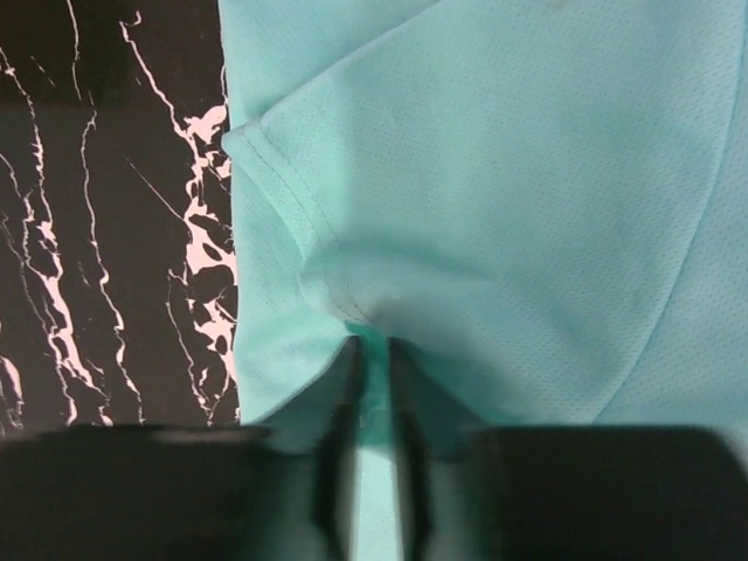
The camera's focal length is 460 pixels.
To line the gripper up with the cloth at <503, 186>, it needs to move 0.04 m right.
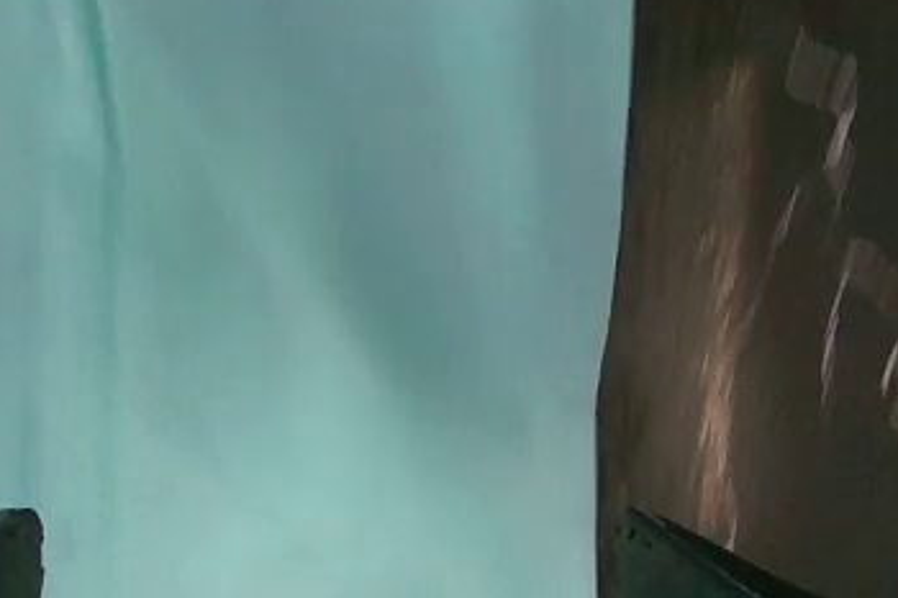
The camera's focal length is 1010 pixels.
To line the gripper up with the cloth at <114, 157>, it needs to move 0.04 m left.
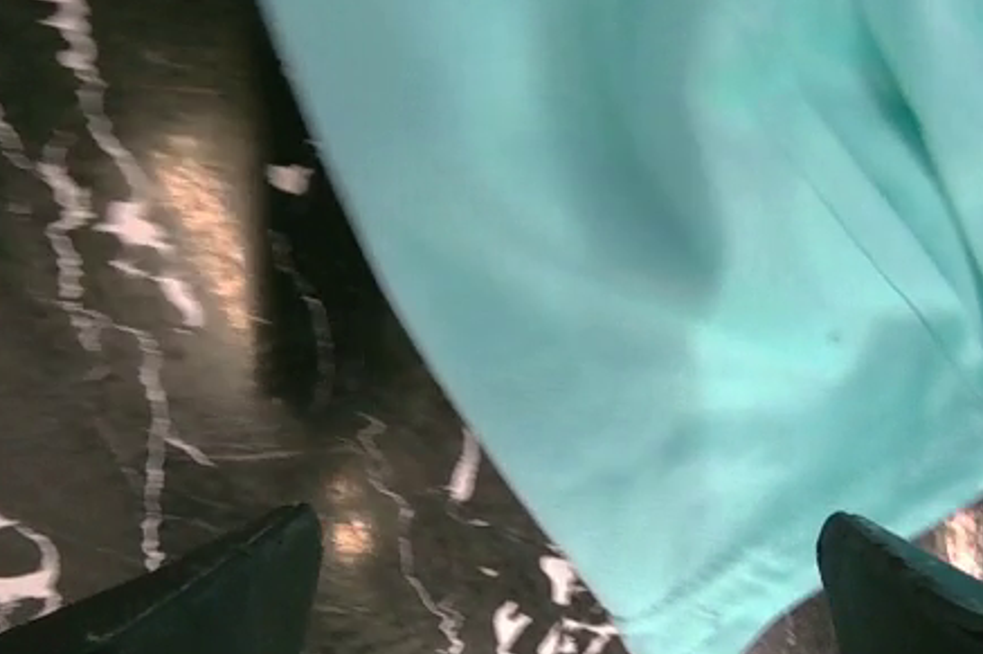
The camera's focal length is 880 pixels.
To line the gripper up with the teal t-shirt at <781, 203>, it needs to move 0.04 m right.
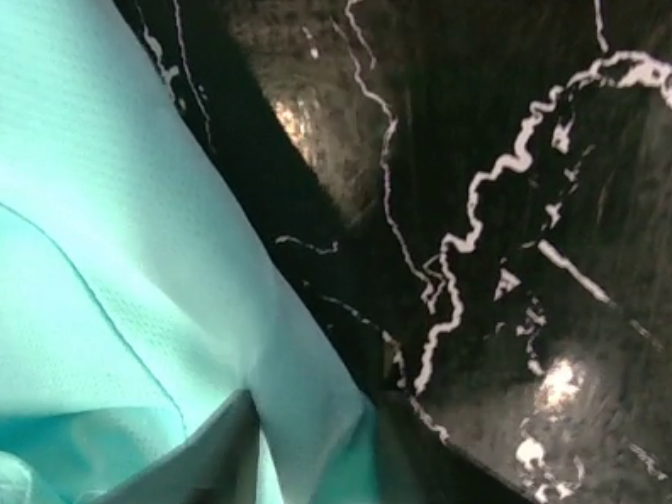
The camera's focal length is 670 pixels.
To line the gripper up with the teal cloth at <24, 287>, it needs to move 0.07 m left.
